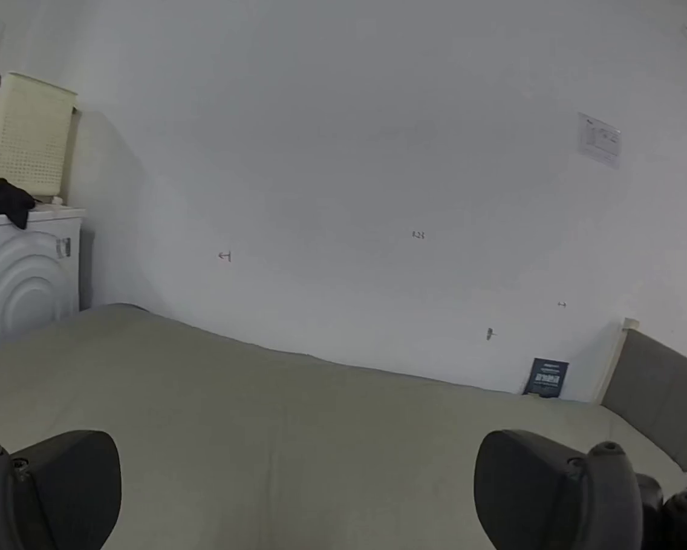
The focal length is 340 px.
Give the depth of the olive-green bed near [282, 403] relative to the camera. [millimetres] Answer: About 795 mm from the camera.
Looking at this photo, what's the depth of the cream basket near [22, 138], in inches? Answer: 31.2 in or so.
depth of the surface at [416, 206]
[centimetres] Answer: Approximately 109.5 cm.
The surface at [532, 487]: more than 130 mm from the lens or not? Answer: No
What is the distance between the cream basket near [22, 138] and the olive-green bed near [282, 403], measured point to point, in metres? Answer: They're about 1.281 m apart.
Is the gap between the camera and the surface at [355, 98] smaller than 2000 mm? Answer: Yes
